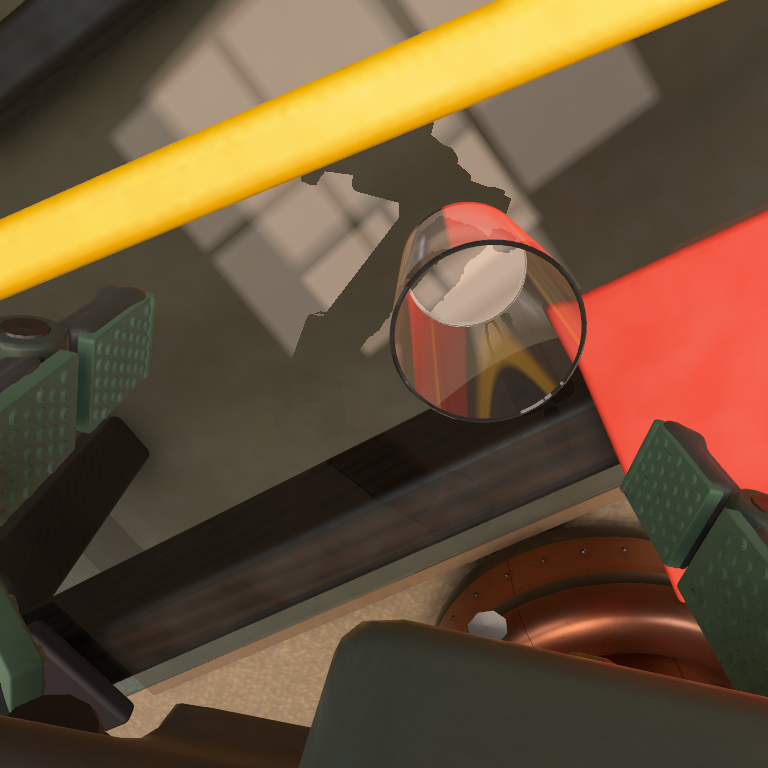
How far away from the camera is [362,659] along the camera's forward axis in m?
0.030

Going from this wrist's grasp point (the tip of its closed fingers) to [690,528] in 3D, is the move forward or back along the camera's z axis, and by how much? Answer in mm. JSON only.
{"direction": "back", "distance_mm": 25}

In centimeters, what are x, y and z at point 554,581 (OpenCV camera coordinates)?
(23.7, 27.5, 86.3)

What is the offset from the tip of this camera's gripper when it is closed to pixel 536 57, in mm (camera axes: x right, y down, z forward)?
(61, -144, 95)

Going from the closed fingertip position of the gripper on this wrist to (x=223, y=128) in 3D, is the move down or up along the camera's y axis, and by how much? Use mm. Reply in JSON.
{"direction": "up", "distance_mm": 121}

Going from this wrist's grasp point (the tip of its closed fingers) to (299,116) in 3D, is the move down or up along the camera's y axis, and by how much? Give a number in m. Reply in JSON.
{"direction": "up", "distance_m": 0.124}

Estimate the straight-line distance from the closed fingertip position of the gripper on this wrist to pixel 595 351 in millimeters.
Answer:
209

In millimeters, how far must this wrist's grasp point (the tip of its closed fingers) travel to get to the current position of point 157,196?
193

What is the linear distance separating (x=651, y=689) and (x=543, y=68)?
0.290 m

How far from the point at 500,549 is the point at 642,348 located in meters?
0.697

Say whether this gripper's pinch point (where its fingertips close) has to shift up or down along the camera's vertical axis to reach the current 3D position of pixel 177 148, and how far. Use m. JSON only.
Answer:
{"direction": "up", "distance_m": 0.114}

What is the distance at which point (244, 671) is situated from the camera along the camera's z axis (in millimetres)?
1145

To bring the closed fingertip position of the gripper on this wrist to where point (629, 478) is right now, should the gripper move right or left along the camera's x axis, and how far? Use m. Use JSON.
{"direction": "right", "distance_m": 0.065}

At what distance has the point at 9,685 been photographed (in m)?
0.065

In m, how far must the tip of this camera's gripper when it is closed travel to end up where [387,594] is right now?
0.923

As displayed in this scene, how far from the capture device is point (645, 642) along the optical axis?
31.86 inches

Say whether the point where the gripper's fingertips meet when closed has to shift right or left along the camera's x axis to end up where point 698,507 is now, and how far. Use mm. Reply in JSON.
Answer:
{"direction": "right", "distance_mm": 69}

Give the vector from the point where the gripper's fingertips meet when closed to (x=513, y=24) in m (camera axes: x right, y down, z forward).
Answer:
(0.050, -0.155, 0.089)

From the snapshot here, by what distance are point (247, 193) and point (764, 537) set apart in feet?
0.842

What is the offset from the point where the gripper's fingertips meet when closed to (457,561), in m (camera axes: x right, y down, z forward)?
(0.113, 0.281, 0.821)
